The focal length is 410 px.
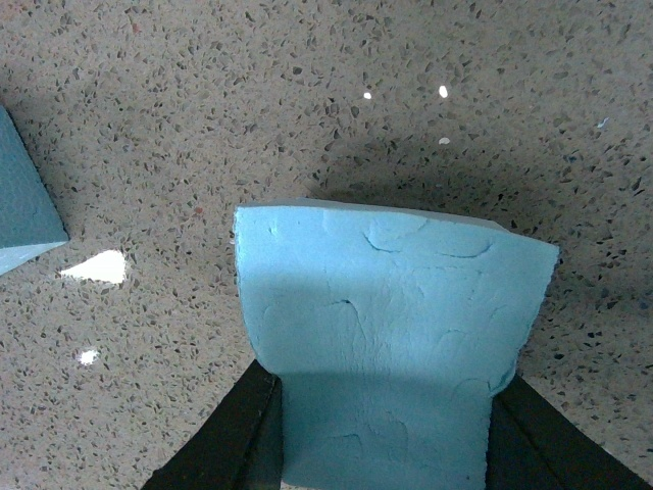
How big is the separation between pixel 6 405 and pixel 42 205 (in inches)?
3.88

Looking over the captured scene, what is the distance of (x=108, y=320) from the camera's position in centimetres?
16.7

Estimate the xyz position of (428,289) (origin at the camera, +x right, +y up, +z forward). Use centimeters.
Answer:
(1.8, -0.7, 7.3)

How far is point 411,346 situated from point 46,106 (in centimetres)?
16.9

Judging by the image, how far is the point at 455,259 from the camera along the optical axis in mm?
72

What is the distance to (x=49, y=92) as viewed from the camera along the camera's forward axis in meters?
0.16

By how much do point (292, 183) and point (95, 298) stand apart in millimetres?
97

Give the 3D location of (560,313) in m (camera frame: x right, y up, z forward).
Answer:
(0.075, -0.021, 0.130)

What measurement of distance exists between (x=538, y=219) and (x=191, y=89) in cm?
12.6

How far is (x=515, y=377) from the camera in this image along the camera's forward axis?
0.264ft

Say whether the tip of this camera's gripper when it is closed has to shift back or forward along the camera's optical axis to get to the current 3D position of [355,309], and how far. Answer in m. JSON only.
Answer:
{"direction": "back", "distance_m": 0.024}

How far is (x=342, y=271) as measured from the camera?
0.07m

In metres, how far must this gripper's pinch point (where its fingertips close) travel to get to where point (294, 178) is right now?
0.07

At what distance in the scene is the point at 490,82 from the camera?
0.12 metres

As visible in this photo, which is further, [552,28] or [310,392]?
[552,28]

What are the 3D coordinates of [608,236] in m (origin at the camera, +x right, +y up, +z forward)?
(0.087, 0.004, 0.124)

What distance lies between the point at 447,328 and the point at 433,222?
0.064 feet

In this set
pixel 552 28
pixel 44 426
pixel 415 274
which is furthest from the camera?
pixel 44 426

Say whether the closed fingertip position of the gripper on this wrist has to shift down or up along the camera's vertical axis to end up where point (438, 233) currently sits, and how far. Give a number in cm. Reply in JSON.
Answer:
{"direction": "up", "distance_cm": 2.5}

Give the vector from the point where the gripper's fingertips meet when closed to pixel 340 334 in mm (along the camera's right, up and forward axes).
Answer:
(-5, 6, -23)

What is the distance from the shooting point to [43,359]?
6.97 inches

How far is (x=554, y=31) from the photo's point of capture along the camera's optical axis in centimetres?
11.9

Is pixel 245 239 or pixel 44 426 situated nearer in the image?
pixel 245 239

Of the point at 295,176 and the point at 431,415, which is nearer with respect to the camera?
the point at 431,415

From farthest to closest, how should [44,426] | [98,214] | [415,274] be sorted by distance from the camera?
[44,426]
[98,214]
[415,274]

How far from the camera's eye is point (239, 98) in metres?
0.14

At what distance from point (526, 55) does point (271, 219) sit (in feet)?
0.32
